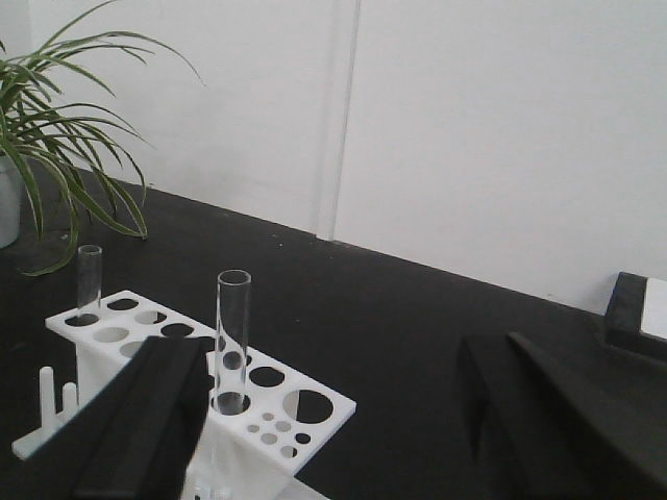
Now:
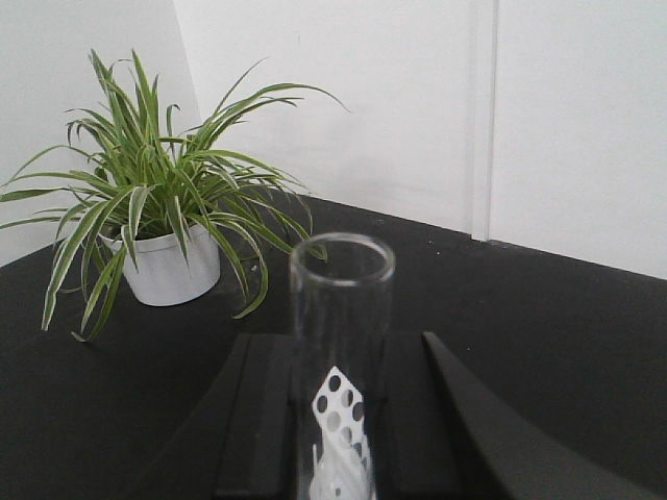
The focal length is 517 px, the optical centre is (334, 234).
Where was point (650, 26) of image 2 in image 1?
[488, 39]
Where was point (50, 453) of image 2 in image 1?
out of view
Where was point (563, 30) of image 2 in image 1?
[415, 35]
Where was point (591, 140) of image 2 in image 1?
[432, 142]
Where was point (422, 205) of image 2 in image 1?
[270, 203]
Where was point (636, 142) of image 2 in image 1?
[469, 147]
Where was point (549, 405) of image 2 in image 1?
[373, 369]
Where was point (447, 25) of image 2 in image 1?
[313, 18]
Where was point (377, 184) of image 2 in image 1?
[227, 178]
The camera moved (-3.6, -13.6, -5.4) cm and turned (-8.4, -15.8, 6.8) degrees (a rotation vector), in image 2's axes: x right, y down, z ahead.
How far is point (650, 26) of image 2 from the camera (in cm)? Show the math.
Same point in image 1: (488, 39)
Lens distortion: small
With the camera's turn undone = (488, 39) rotated by (8.4, 15.8, -6.8) degrees = (646, -119)
Parallax in y = -119 − 26 = -145 px
Pixels from centre = -119 − 234 = -353 px
Depth = (focal length × move down − pixels from centre × move ahead) / parallax = (517 × (-13.6) − (-353) × (-5.4)) / (-145) = (-7031.2 − 1906.2) / (-145) = -8937.4 / (-145) = 61.6 cm
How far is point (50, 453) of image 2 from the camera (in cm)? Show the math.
Same point in image 1: out of view, so can't triangulate
Depth by eye ≈ 57.0 cm
